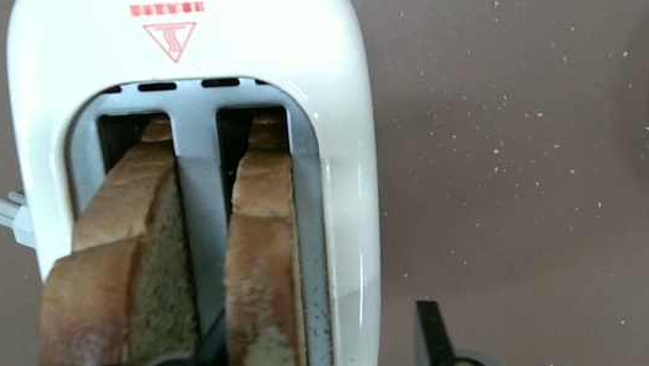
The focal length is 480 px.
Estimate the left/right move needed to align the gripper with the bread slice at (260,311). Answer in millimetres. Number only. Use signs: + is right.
-15
